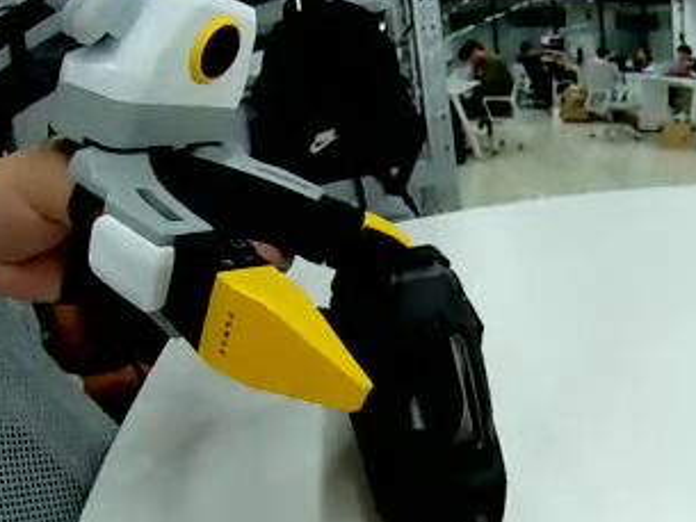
farther from camera: pixel (630, 418) or pixel (259, 477)? Pixel (259, 477)
Depth to pixel (300, 443), please. A rough figure will do. Don't use digits. Twenty-four centimetres
Which is nearest the camera out of pixel (147, 199) and pixel (220, 131)? Pixel (147, 199)
Which is closer to the camera if you compare pixel (446, 224) and pixel (300, 306)? Pixel (300, 306)
For the log: distance between pixel (300, 443) and pixel (446, 224)? A rough figure will do. Don't use digits. Thirty-four centimetres
